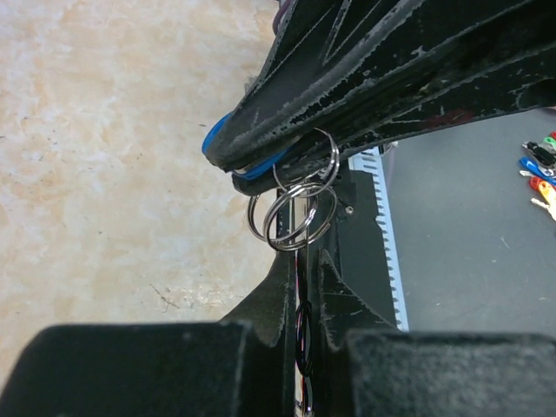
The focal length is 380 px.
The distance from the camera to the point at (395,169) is 45.8 centimetres.
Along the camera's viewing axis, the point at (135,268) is 32.9 centimetres out.
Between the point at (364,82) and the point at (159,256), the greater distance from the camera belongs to the point at (159,256).
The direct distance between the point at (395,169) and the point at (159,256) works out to 29.2 centimetres.
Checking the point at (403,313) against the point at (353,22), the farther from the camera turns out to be the point at (403,313).
